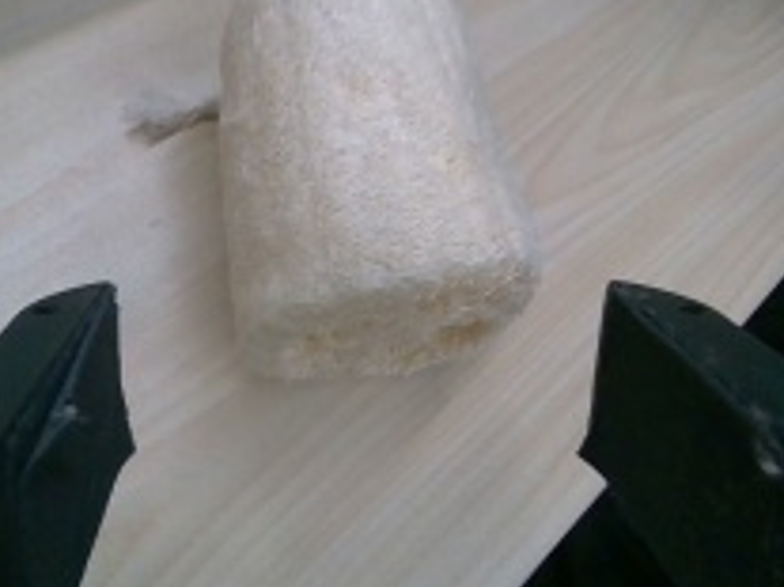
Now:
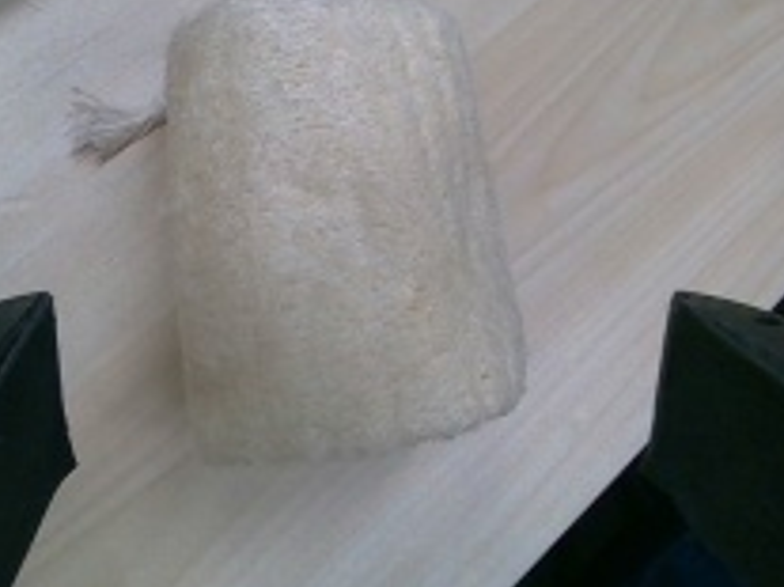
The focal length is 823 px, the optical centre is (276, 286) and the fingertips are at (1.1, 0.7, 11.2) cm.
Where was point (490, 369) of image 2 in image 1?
[515, 225]
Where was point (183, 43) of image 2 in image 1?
out of view
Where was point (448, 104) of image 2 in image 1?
[459, 47]
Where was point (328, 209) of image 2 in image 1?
[371, 103]
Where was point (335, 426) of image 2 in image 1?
[386, 258]
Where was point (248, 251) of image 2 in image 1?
[305, 133]
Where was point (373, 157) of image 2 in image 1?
[405, 65]
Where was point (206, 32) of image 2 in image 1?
out of view
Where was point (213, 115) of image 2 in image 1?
[274, 39]
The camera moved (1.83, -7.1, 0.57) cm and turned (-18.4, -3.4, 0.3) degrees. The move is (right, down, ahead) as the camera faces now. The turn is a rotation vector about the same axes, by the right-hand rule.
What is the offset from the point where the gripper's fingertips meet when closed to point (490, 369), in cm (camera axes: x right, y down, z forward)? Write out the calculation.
In image 1: (515, 225)
Lens distortion: small
With the camera's turn undone = (515, 225) rotated by (18.4, 3.4, -0.3) degrees = (590, -63)
Disparity in y = -63 − 369 = -432 px
Pixels from centre = -63 − 286 = -349 px
Depth = (focal length × move down − pixels from centre × move ahead) ÷ disparity = (823 × (-7.1) − (-349) × 0.57) ÷ (-432) = (-5843.3 − (-198.93)) ÷ (-432) = -5644.37 ÷ (-432) = 13.1 cm
Right of the camera = (x − centre x) × depth ÷ focal length = (490 − 276) × 13.1 ÷ 823 = 3.4 cm
Down from the camera = (y − centre y) × depth ÷ focal length = (369 − 286) × 13.1 ÷ 823 = 1.3 cm
Offset = (right, down, depth) − fingertips = (3.4, 1.3, 13.1) − (1.1, 0.7, 11.2) = (2.3, 0.6, 1.9) cm
If I closed now, would that point be between the fingertips? no
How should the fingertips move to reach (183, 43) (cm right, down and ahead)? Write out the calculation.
In image 1: out of view, so can't triangulate
Depth by eye ≈ 14.0 cm
Right of the camera = (x − centre x) × depth ÷ focal length = (183 − 276) × 14.0 ÷ 823 = -1.6 cm
Down from the camera = (y − centre y) × depth ÷ focal length = (43 − 286) × 14.0 ÷ 823 = -4.1 cm
Offset = (right, down, depth) − fingertips = (-1.6, -4.1, 14.0) − (1.1, 0.7, 11.2) = (-2.7, -4.8, 2.8) cm
If I closed now, would that point be between the fingertips? no
